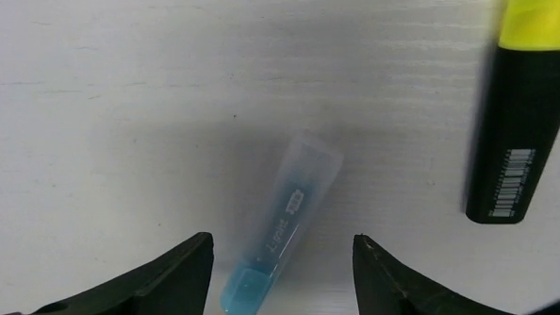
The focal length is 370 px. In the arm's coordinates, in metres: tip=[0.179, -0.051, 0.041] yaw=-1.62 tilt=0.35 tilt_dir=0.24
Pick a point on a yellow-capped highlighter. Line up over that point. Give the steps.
Yellow-capped highlighter: at (553, 6)
Spot straight below the gripper: (288, 209)
Error right in the picture ≈ 0.082 m
Error up in the picture ≈ 0.084 m
Picture right, in the arm's axes = (cos(yaw), sin(yaw)) = (cos(-1.62), sin(-1.62)) = (-0.049, -0.999)
Picture up, in the arm's axes = (-sin(yaw), cos(yaw)) = (0.999, -0.049)
Move = error right × picture right + error up × picture up = 0.082 × (-0.049, -0.999) + 0.084 × (0.999, -0.049) = (0.080, -0.086) m
Target = tip + move = (0.179, -0.051) + (0.080, -0.086) = (0.259, -0.137) m
Distance to move = √(0.080² + (-0.086)²) = 0.117 m
Lined up already (within 0.02 m)? 0.117 ≥ 0.02, so no
